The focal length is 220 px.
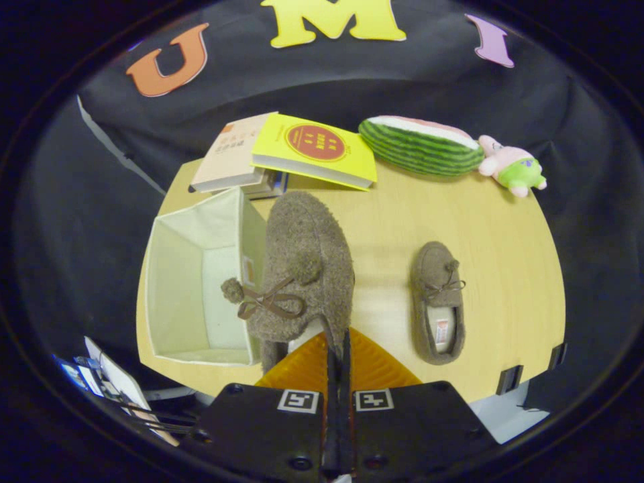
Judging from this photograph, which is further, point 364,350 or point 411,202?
point 411,202

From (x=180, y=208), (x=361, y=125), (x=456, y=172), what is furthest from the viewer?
(x=180, y=208)

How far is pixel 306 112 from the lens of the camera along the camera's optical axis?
1.836 feet

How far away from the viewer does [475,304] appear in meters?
0.319

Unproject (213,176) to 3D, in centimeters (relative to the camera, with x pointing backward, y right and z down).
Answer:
(-40.5, -23.6, -16.0)

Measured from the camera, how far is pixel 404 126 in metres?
0.363

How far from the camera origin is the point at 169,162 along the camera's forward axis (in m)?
0.696

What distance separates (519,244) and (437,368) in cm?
37.9

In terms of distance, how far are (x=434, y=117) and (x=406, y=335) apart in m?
0.740

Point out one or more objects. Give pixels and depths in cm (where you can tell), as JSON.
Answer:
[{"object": "watermelon-slice plush", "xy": [420, 146], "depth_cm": 36.9}, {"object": "pink-and-green plush toy", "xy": [512, 168]}, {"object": "fuzzy brown slipper", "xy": [303, 268]}, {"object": "wooden table", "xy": [504, 268], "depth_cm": 33.6}, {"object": "open cream fabric storage box", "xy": [176, 282], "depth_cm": 33.4}]

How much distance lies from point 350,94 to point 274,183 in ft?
1.311

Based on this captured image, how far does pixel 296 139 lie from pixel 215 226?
0.262m

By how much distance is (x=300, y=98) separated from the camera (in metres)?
0.511

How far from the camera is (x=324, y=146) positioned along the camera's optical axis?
0.430 metres

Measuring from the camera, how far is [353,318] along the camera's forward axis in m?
0.349

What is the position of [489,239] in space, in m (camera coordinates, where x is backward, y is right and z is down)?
(-0.372, 0.369, -0.006)

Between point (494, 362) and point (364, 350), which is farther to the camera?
point (494, 362)

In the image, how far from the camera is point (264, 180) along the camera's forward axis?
0.427 metres
